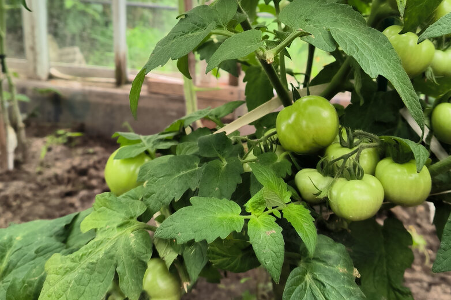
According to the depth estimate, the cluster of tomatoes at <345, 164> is 0.620 m from the camera.
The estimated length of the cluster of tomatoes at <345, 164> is 0.160 m.
